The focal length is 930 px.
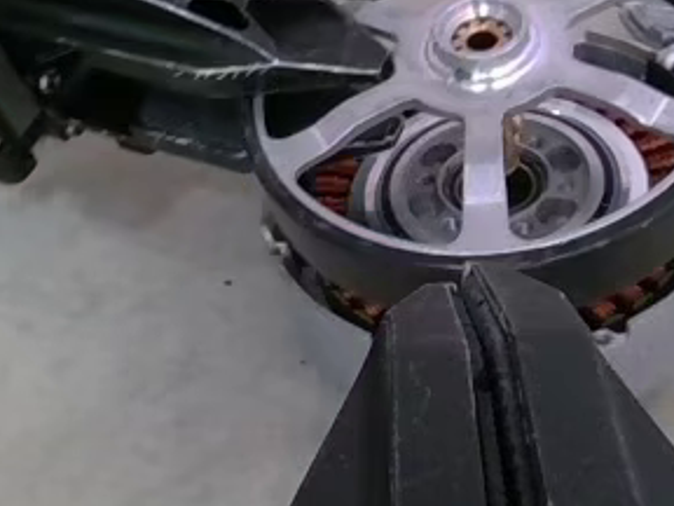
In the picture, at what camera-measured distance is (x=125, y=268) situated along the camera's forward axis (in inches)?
8.27

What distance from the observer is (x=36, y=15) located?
173 millimetres

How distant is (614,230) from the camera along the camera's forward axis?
146mm

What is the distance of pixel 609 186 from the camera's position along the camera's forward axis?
0.511 ft

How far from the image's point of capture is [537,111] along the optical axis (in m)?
0.164

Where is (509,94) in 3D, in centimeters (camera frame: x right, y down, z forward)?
(3.1, -2.8, 16.3)

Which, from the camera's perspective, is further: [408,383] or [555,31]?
[555,31]

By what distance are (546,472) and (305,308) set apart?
119 millimetres

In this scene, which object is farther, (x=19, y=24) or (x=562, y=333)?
(x=19, y=24)

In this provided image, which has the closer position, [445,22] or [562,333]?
[562,333]

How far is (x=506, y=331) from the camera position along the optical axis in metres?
0.078

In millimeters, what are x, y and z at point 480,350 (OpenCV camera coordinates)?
(13, 8, 80)

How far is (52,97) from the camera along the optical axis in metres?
0.195

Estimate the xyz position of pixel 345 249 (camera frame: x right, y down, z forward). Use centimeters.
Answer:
(0.1, -0.1, 15.3)

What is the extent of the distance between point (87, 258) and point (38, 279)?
0.039ft

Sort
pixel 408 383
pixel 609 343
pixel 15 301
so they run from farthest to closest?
pixel 15 301, pixel 609 343, pixel 408 383

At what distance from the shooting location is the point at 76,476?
0.179 metres

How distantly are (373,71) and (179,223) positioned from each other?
7.1 cm

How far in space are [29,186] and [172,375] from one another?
0.250ft

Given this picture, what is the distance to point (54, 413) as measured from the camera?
19.0 cm

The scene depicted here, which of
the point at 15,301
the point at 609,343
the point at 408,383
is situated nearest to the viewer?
the point at 408,383

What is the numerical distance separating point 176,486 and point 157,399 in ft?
0.066

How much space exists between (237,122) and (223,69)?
1.6cm
